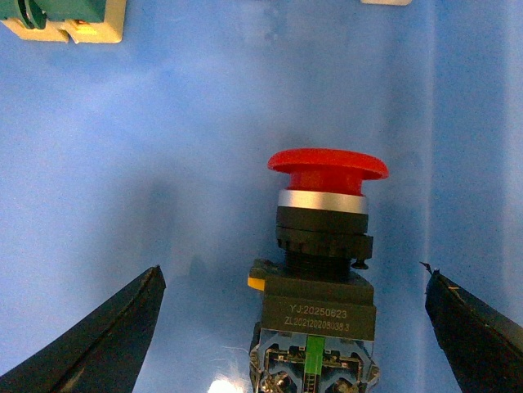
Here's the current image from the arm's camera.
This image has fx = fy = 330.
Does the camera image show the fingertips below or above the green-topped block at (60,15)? below
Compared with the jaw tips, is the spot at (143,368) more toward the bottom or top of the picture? bottom
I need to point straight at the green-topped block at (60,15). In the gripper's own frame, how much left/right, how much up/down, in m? left: 0.081 metres / up: 0.069 metres
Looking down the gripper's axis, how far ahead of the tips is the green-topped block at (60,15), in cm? 5.8 centimetres
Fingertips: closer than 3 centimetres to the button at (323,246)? yes
